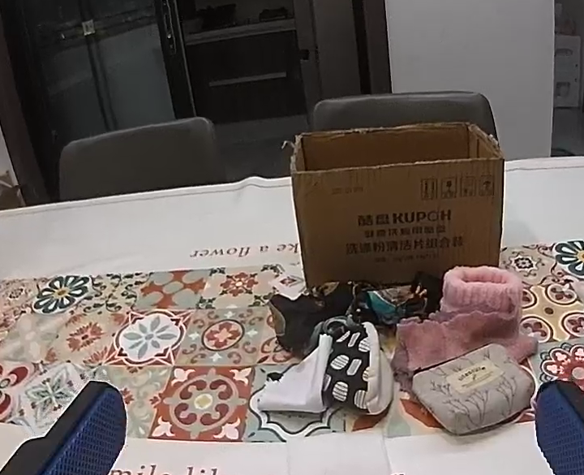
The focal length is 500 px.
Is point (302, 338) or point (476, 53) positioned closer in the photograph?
point (302, 338)

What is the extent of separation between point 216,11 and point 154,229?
3358 millimetres

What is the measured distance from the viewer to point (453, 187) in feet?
1.680

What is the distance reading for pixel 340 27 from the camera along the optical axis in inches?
67.36

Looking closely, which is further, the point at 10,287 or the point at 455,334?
the point at 10,287

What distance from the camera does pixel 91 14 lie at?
1.678 m

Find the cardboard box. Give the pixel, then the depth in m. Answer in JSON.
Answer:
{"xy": [397, 208], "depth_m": 0.530}

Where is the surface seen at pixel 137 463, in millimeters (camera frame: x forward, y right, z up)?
(404, -143, -202)

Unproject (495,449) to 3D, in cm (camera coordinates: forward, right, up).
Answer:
(36.2, 16.6, -17.6)

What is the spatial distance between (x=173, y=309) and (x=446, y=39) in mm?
1350

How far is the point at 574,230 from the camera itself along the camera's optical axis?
63.2cm

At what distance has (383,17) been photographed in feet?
4.947

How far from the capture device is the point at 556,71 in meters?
3.293

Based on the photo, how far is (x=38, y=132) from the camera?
193.0 cm

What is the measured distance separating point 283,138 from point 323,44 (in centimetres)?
156.2

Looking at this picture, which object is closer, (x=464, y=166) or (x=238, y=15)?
(x=464, y=166)

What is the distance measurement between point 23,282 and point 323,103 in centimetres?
64.6

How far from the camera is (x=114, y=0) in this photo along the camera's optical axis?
5.414 feet
